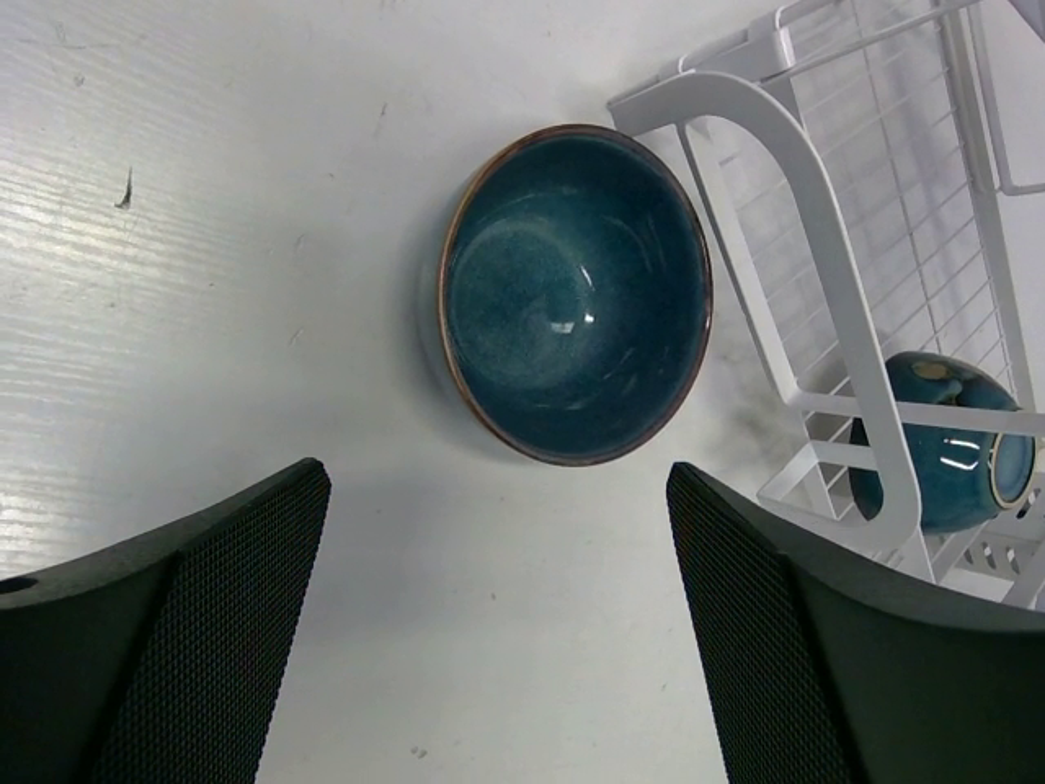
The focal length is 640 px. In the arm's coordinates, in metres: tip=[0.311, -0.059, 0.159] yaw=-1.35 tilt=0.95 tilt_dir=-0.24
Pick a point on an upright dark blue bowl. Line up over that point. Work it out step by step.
Upright dark blue bowl: pixel (577, 294)
Spot straight below the gripper: (325, 415)
Offset right in the image ≈ 0.128 m
Offset up in the image ≈ 0.058 m
Image right, in the arm's axes = (cos(yaw), sin(yaw)) = (cos(-1.35), sin(-1.35)) = (0.219, -0.976)
Image up, in the arm's axes = (-sin(yaw), cos(yaw)) = (0.976, 0.219)
Move = offset right * image right + offset up * image up = 0.128 * (0.219, -0.976) + 0.058 * (0.976, 0.219) = (0.085, -0.112) m
New position = tip + move = (0.311, -0.059) + (0.085, -0.112) = (0.396, -0.171) m
Distance to move = sqrt(0.085^2 + (-0.112)^2) = 0.141 m
Lined up before moving (within 0.02 m)? 0.141 >= 0.02, so no
